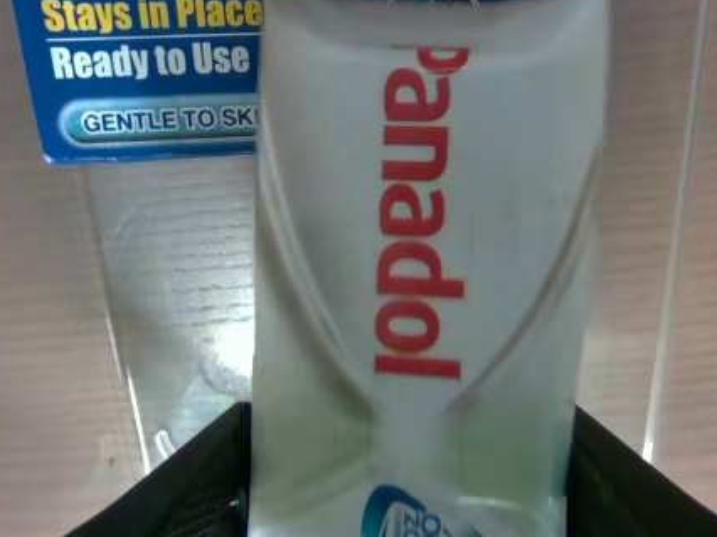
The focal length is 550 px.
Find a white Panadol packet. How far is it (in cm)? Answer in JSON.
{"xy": [433, 101], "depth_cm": 6.9}
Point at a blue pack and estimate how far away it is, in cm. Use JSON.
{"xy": [138, 5], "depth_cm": 10.1}
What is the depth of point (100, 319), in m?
0.151
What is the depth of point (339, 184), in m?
0.071
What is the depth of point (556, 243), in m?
0.073
